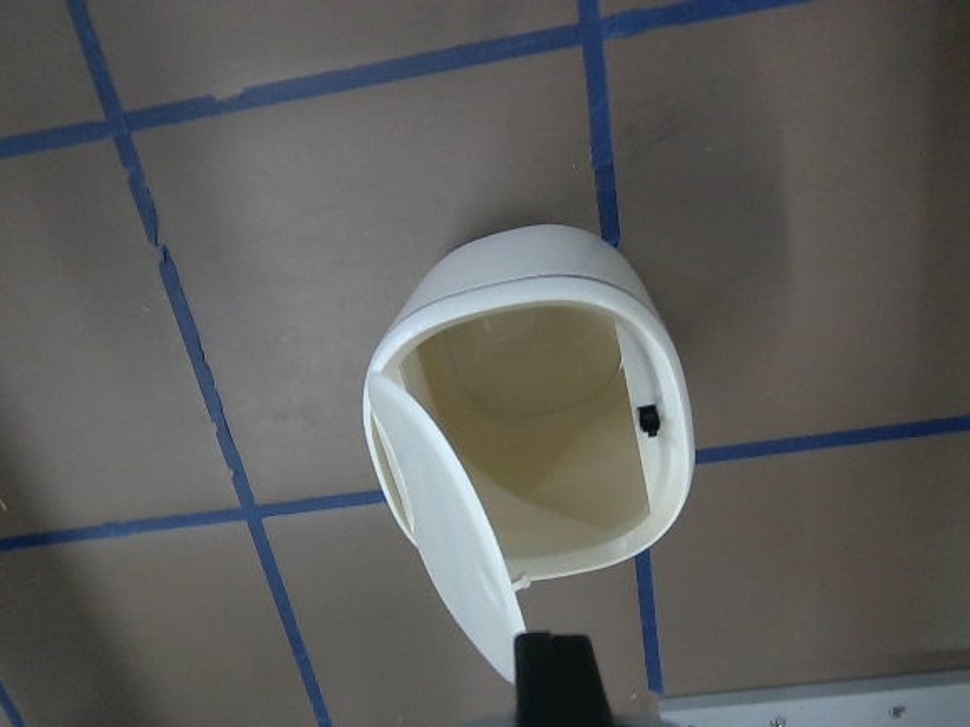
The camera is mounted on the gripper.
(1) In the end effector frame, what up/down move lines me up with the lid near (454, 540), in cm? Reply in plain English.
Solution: 0.7 cm up.
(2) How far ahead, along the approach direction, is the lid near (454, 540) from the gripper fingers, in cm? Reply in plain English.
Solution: Approximately 8.7 cm.
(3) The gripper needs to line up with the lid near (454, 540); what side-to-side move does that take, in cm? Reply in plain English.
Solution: That's 2.5 cm left.
